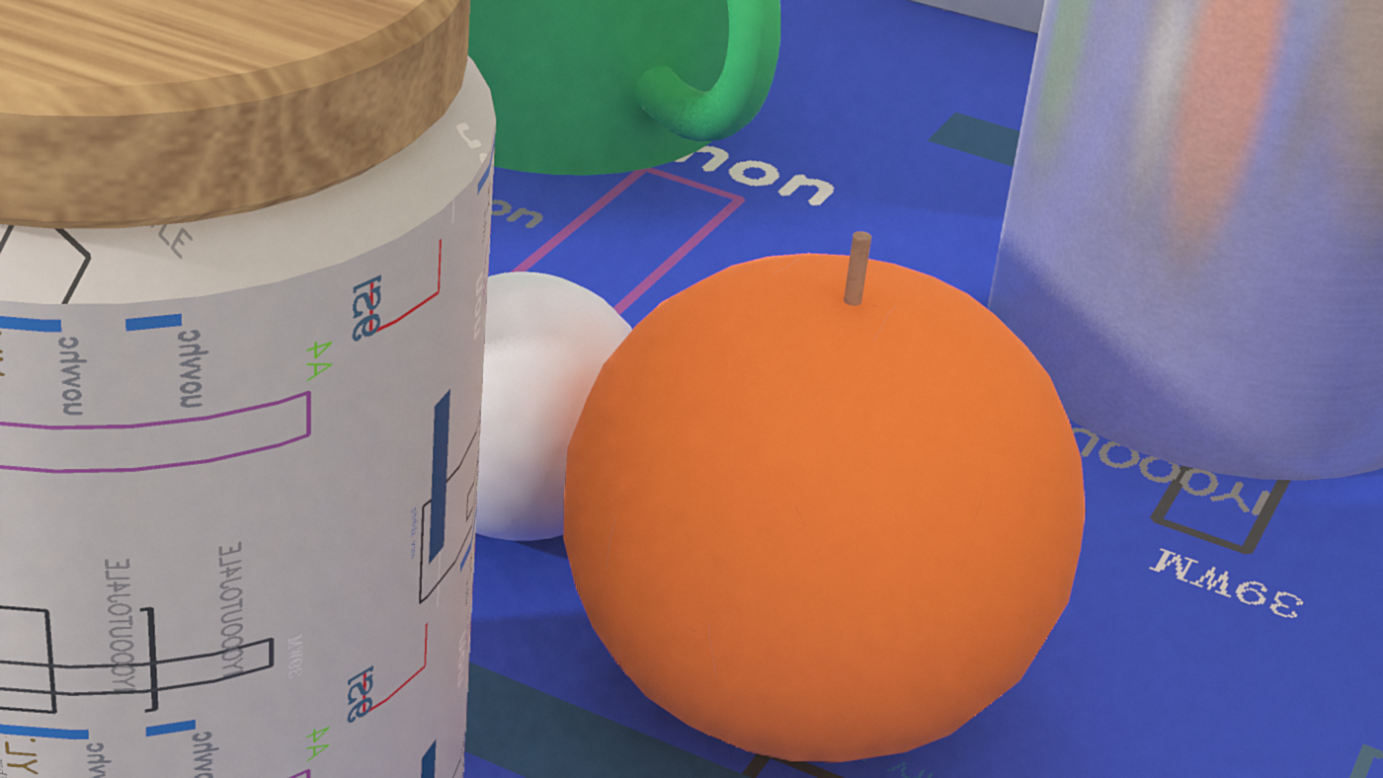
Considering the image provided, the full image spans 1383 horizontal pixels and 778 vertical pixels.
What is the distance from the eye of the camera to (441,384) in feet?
0.835

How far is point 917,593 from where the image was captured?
30.2cm

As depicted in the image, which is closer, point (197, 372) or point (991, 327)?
point (197, 372)

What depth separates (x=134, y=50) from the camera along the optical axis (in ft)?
0.723

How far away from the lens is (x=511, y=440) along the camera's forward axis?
1.155 ft

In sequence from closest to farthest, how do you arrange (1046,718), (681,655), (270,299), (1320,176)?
(270,299)
(681,655)
(1046,718)
(1320,176)

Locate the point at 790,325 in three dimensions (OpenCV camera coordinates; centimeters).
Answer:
(1.3, -0.9, 31.2)

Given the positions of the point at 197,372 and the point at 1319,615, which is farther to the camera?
the point at 1319,615

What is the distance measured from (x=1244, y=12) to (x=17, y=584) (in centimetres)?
22.0

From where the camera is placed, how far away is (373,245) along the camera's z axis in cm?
23.3

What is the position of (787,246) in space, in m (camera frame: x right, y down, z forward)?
(0.019, -0.029, 0.468)

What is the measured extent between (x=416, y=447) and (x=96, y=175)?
0.052 metres

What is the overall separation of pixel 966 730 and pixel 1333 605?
0.074m

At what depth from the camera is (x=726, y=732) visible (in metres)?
0.320

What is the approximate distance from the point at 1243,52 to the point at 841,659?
13.2cm

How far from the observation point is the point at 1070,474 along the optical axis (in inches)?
12.59

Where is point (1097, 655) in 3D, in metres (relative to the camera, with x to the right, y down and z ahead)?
(0.064, 0.042, 0.368)

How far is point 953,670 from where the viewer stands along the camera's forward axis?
0.309 metres

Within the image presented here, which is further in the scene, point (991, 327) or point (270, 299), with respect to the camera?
point (991, 327)

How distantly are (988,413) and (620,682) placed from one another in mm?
78

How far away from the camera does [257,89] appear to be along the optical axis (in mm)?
219

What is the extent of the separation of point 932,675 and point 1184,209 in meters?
0.118

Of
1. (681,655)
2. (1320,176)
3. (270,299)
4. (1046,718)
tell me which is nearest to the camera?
(270,299)
